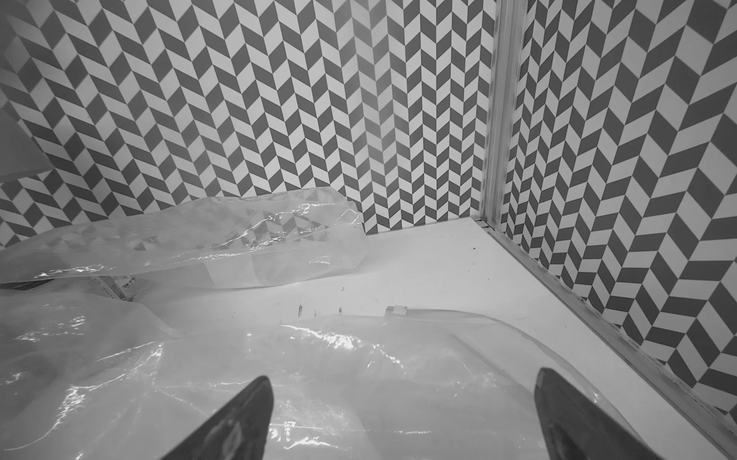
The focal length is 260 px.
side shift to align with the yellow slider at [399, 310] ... 1.4 cm to the right.
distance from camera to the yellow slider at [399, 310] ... 29.8 cm.
